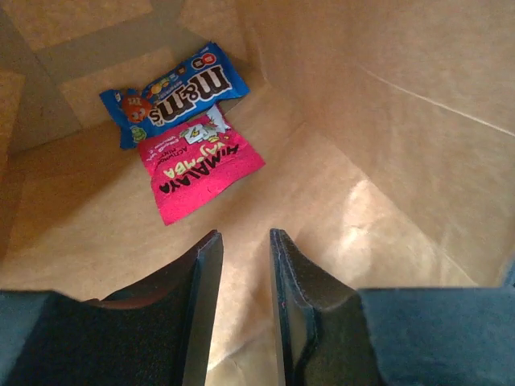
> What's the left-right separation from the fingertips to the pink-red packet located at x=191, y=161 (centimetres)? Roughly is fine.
5 centimetres left
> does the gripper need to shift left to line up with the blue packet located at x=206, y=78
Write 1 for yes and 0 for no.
1
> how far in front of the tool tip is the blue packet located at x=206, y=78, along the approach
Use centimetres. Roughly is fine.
about 19 centimetres
